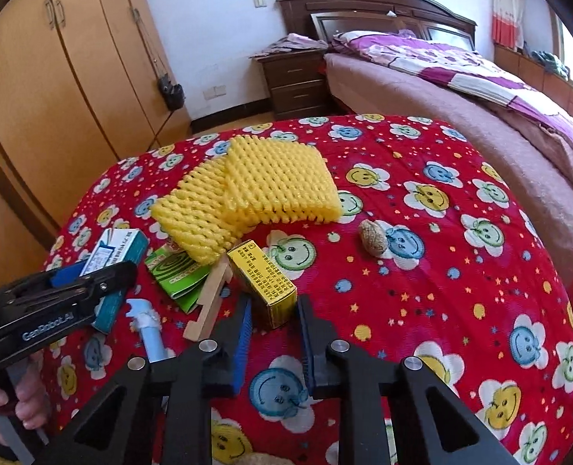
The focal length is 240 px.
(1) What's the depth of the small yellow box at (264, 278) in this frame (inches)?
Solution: 4.5 in
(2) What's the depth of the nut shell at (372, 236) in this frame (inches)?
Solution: 5.5 in
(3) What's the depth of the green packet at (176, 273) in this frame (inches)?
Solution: 5.7 in
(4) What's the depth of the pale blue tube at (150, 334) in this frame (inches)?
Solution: 4.5 in
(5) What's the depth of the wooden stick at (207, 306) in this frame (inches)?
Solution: 5.0 in
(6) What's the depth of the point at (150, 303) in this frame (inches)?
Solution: 5.2 in
